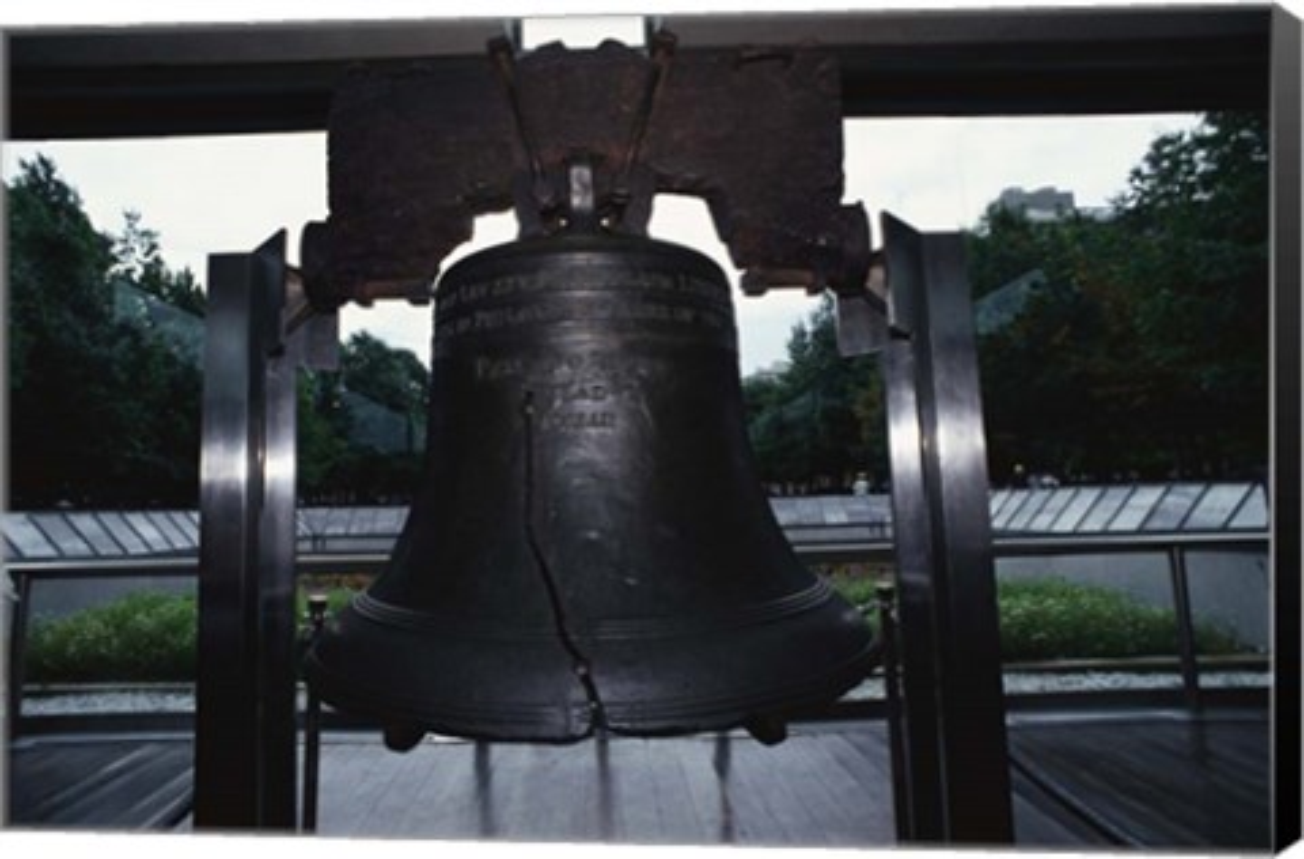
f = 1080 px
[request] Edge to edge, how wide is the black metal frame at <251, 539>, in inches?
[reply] 8.2
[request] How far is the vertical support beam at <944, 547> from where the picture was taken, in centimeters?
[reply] 234.3
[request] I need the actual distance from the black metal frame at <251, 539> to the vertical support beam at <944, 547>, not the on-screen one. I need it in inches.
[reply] 60.3
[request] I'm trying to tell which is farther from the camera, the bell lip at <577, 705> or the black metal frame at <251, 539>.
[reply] black metal frame
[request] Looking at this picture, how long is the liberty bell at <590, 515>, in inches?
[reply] 47.0
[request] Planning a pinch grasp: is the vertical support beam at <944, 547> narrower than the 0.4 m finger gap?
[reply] Yes.
